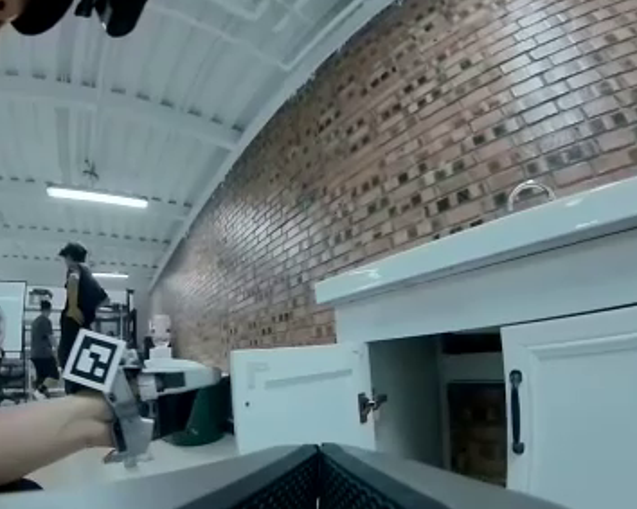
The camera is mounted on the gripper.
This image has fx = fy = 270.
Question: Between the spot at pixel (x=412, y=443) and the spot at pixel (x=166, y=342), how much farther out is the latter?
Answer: ~318 centimetres.

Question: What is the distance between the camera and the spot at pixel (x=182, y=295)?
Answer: ~368 centimetres.

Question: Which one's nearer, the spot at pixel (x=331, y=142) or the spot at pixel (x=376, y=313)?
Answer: The spot at pixel (x=376, y=313).

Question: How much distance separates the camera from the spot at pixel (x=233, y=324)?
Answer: ~215 centimetres.

